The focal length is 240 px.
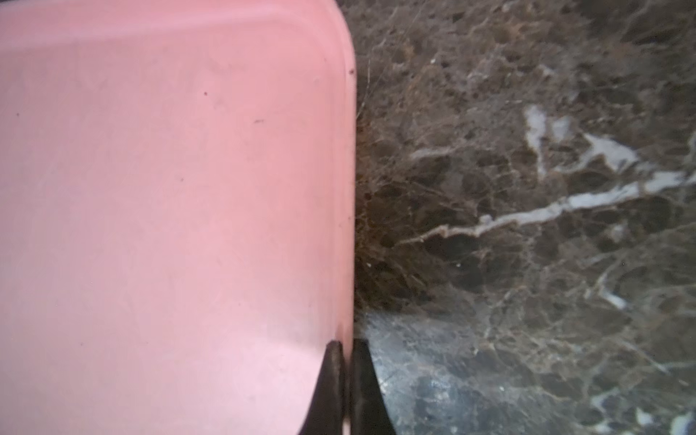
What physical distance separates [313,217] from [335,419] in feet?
0.216

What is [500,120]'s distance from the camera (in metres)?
0.099

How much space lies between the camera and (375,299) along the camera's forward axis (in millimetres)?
113

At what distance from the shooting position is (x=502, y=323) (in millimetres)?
106

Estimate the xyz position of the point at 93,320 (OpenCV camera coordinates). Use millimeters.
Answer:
(-128, 50, 122)

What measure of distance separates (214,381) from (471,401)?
0.394 feet

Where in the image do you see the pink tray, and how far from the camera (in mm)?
(169, 189), 109 mm

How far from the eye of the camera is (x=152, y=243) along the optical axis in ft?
0.369

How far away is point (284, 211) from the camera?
0.346 ft

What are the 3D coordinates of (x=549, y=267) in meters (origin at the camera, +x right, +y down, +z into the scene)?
(0.084, 0.020, 0.101)

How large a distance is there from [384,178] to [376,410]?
0.077 metres

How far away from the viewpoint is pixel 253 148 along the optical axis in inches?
4.11

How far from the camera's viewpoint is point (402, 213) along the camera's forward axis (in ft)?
0.353

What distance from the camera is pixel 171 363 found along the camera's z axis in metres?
0.117

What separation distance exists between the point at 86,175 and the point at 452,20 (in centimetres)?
17.6
